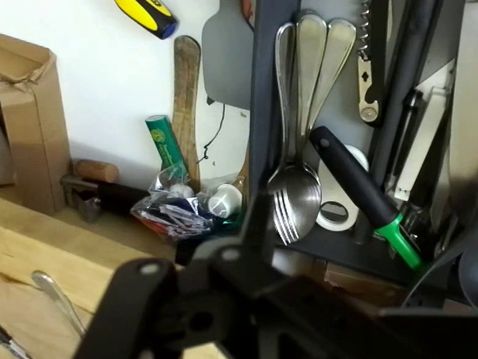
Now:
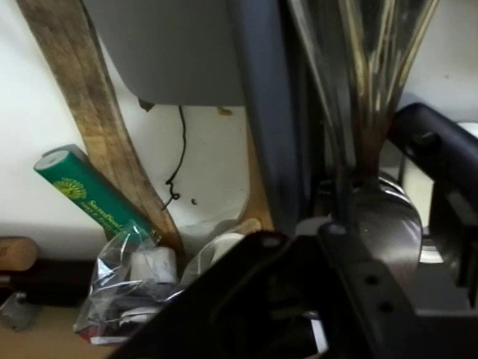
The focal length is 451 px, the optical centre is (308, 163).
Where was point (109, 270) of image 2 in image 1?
[160, 185]
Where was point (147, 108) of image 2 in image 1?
[209, 103]
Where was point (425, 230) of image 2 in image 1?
[326, 204]
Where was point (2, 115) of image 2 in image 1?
[140, 91]
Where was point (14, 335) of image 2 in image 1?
[83, 223]
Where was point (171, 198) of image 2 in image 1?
[203, 157]
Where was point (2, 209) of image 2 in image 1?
[112, 144]
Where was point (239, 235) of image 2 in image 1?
[232, 186]
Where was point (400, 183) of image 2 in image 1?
[316, 169]
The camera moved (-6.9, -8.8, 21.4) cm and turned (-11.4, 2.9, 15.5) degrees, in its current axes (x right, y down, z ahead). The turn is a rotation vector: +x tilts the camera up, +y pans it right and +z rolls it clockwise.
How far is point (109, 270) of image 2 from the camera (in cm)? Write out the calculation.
In image 1: (160, 185)
Lens distortion: small
With the camera's turn undone = (160, 185) rotated by (11.4, -2.9, -15.5) degrees = (134, 138)
Shift in y = 138 - 270 = -132 px
Pixels from centre = 138 - 163 = -25 px
Depth = (focal length * move down - pixels from centre * move ahead) / shift = (451 * (-8.8) - (-25) * 21.4) / (-132) = (-3968.8 - (-535)) / (-132) = -3433.8 / (-132) = 26.0 cm
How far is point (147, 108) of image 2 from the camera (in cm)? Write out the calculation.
In image 1: (209, 103)
Lens distortion: small
With the camera's turn undone = (209, 103) rotated by (11.4, -2.9, -15.5) degrees = (155, 42)
Shift in y = 42 - 108 = -66 px
Pixels from centre = 42 - 163 = -121 px
Depth = (focal length * move down - pixels from centre * move ahead) / shift = (451 * (-8.8) - (-121) * 21.4) / (-66) = (-3968.8 - (-2589.4)) / (-66) = -1379.4 / (-66) = 20.9 cm
